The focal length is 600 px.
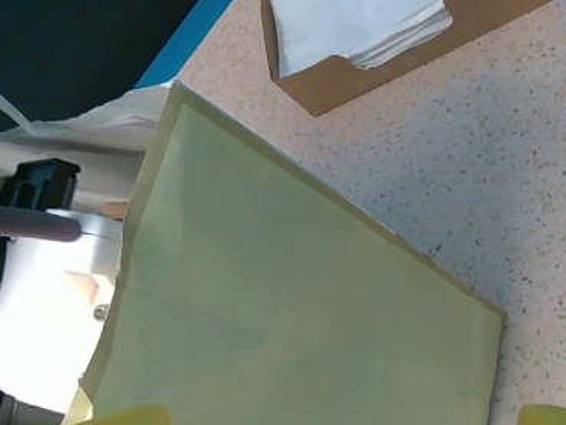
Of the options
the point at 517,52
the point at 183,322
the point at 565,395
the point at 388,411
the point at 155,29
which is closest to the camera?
the point at 183,322

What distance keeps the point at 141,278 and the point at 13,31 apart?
1.929 ft

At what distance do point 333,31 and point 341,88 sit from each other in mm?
44

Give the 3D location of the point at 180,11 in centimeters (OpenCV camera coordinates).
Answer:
(-12.0, -23.7, 72.0)

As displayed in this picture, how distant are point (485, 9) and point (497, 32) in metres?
0.023

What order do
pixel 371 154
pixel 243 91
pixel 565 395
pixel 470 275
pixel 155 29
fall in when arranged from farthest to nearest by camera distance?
pixel 155 29
pixel 243 91
pixel 371 154
pixel 470 275
pixel 565 395

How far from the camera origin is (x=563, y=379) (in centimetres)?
31.6

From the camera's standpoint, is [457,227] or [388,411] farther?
[457,227]

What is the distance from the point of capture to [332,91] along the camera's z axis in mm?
479

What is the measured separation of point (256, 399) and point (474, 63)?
336 mm

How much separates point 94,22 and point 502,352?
1.825 feet

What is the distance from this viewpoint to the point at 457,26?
0.423m

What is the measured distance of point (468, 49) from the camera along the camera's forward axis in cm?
43.7

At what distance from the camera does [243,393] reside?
0.172m

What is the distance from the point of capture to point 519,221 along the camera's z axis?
0.364 meters

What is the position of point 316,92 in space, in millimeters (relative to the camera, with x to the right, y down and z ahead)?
(28, -96, 480)

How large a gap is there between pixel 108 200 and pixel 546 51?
0.303m

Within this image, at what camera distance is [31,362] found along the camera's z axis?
0.617 feet

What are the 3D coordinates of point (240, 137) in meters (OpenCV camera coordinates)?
(-0.011, -0.021, 0.167)

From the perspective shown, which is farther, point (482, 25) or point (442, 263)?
point (482, 25)

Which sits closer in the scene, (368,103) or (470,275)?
(470,275)

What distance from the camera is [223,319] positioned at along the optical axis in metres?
0.164

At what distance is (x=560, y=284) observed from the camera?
33.5 cm
